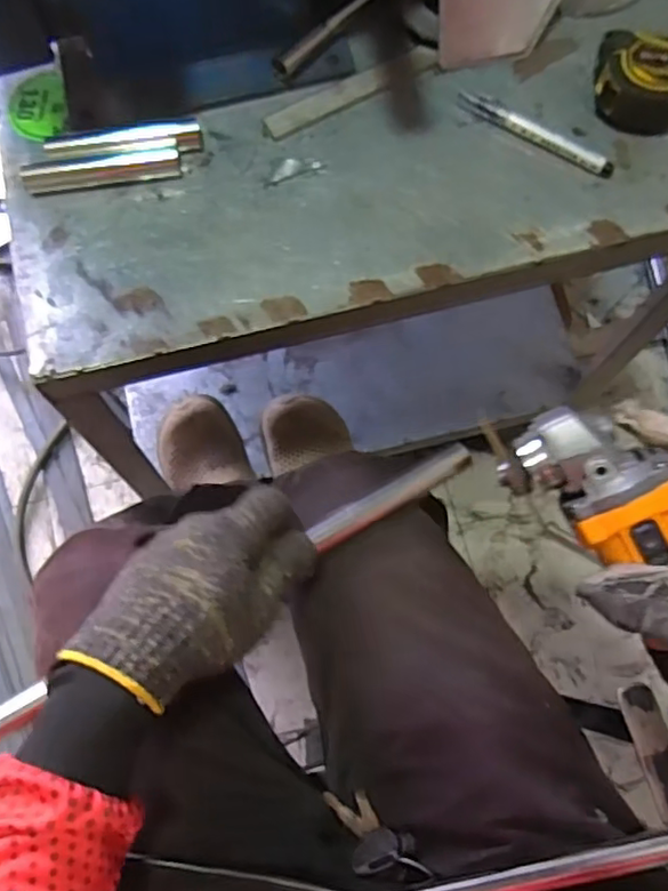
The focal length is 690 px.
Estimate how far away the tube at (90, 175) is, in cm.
56.4
